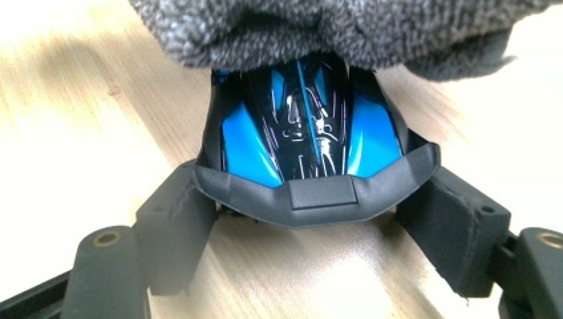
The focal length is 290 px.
What's the camera's distance to the cloth located at (332, 25)? Tell me briefly. Answer: Looks like 8.3cm.
What's the camera's distance to pixel (124, 142)? Tell me briefly. Answer: Looks like 12.4cm.
What's the camera's distance to pixel (364, 197)? Tell me briefly. Answer: Looks like 6.5cm.
What's the camera's distance to pixel (316, 297)? Tell me briefly. Answer: Looks like 9.2cm.
